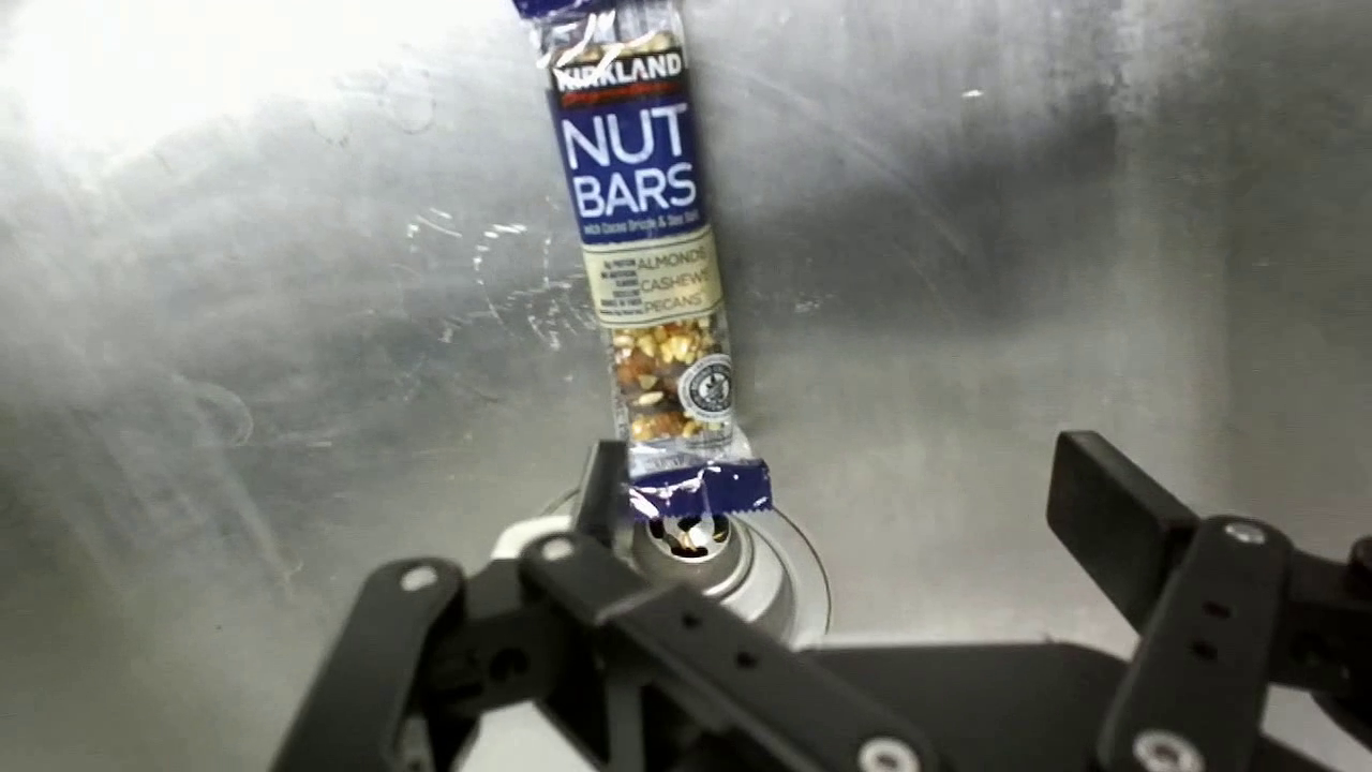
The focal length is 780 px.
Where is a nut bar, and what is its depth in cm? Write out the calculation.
Location: (644, 247)
Edge pixels: (585, 267), (714, 237)
Size in the image = √((714 - 585)² + (267 - 237)²) = 132 px
Physical size ≈ 3.6 cm
Depth = focal length × physical size / size in the image = 780 × 3.6 / 132 = 21.3 cm
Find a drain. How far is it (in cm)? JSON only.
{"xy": [765, 579], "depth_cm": 29.3}
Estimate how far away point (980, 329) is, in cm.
22.6
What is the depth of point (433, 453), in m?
0.262
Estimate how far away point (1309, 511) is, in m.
0.234
